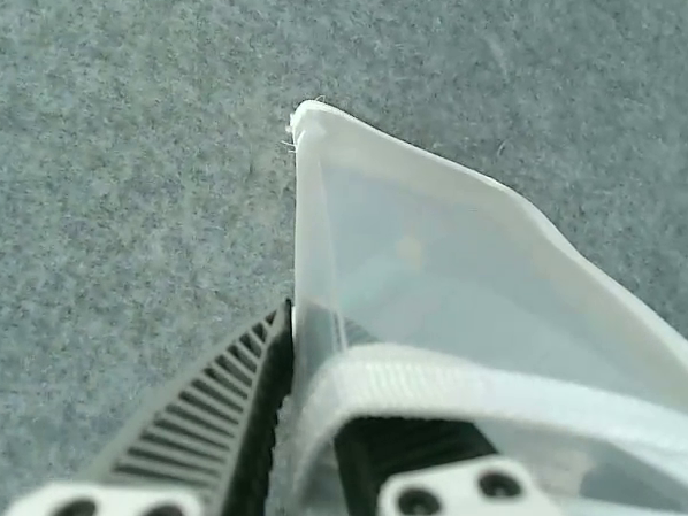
<question>Find the distance between the point at x=68, y=444 and the camera. In mm, please.</question>
<answer>229 millimetres</answer>
<question>Depth estimate for the point at x=351, y=391, please. In mm, please.</question>
<answer>90 millimetres</answer>
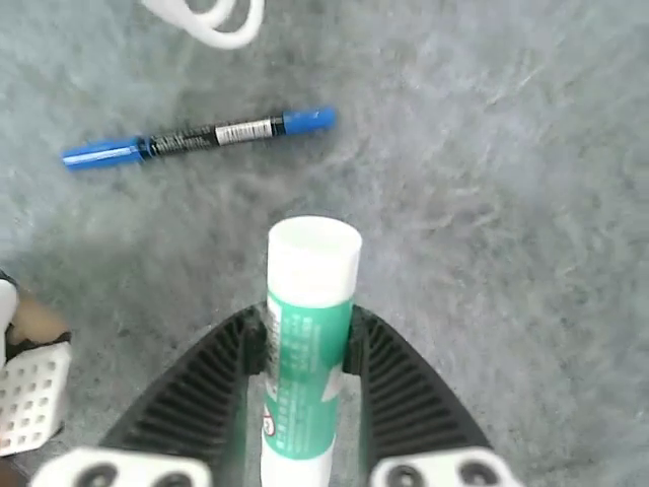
<question>Find the distance between the green-and-white glue stick at x=303, y=355 and the camera. In mm, please.</question>
<answer>118 millimetres</answer>
<question>Depth estimate for the blue pen at x=198, y=135, please. In mm, please.</question>
<answer>244 millimetres</answer>
